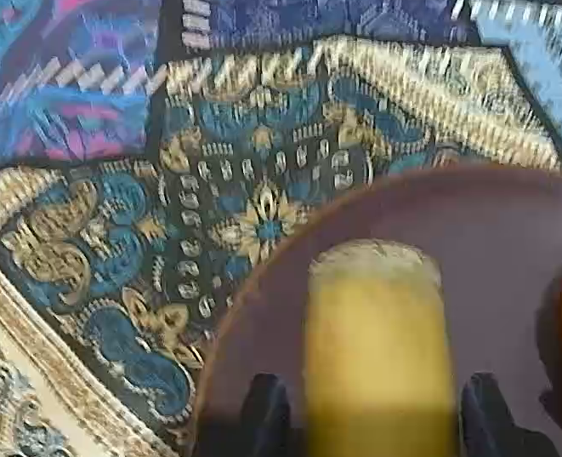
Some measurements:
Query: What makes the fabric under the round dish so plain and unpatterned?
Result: The fabric isn't plain; it is covered in ornate floral and paisley-like patterns.
Query: Camera distance of the spot at pixel (475, 437), in cm? Use a full sentence.
Result: The distance from the camera to the spot at pixel (475, 437) is 9.0 centimeters.
Query: Range to the dark brown plate at (487, 235), in cm? Use a full sentence.
Result: By my estimate, the dark brown plate at (487, 235) is 15.2 centimeters from the camera.
Query: How far would I have to move to get from the spot at pixel (394, 253) to the dark brown plate at (487, 235) in a straight line, in cm? Use a full sentence.
Result: As the crow flies, the spot at pixel (394, 253) to the dark brown plate at (487, 235) is 4.2 centimeters.
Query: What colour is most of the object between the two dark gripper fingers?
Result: Most of it is yellow.
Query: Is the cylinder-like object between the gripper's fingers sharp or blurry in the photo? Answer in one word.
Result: Blurry
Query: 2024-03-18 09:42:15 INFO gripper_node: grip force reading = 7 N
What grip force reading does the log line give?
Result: 7 N
Query: Say how far the spot at pixel (240, 451) is from the spot at pixel (314, 142). In cm, please. Use a full sentence.
Result: The distance separating the spot at pixel (240, 451) and the spot at pixel (314, 142) is roughly 13.0 centimeters.
